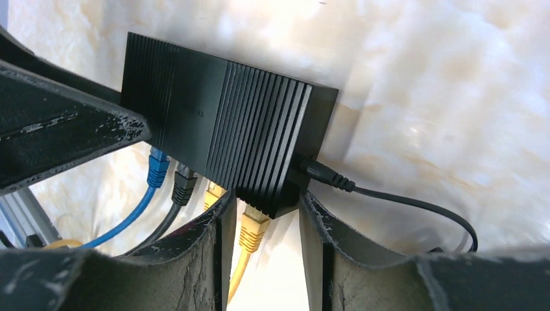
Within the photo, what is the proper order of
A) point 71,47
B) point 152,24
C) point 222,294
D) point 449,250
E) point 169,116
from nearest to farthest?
point 222,294 < point 449,250 < point 169,116 < point 152,24 < point 71,47

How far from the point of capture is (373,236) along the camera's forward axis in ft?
0.444

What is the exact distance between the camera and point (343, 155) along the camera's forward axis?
139mm

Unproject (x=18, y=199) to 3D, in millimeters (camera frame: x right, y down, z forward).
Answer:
(-387, 63, 417)

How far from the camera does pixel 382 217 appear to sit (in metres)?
0.132

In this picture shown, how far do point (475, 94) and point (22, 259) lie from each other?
0.447 ft

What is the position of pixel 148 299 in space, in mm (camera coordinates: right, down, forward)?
(-22, 24, 47)

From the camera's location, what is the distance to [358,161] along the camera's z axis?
0.135 metres

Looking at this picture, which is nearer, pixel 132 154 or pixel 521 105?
pixel 521 105

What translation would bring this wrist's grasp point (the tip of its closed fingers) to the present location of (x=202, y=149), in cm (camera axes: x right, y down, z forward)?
(-3.6, -2.5, 0.5)

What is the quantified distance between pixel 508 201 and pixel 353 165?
6.1 cm

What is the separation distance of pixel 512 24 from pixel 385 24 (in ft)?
0.146

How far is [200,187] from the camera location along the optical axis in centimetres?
19.9

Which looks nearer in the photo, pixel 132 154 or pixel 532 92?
pixel 532 92

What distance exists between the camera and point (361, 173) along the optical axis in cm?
13.5

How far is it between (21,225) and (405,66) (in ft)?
1.808

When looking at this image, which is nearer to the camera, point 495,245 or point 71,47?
point 495,245

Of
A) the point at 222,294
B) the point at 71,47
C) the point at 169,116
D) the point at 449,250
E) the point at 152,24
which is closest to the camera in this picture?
the point at 222,294

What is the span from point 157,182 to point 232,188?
0.083 meters

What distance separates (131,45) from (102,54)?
0.320ft

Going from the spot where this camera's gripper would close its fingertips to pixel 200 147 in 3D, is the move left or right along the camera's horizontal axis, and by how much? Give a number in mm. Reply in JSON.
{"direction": "left", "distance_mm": 38}

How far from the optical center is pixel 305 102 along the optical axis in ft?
0.388

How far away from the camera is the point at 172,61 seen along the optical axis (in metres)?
0.160

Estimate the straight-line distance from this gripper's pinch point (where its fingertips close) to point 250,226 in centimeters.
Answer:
2.1

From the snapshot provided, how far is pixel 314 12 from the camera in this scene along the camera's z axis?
0.456 ft

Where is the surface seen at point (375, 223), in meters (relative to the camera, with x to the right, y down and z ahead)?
(0.048, 0.032, 0.134)

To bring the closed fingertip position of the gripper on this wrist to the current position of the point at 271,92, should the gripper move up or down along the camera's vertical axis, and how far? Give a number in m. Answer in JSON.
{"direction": "up", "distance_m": 0.050}
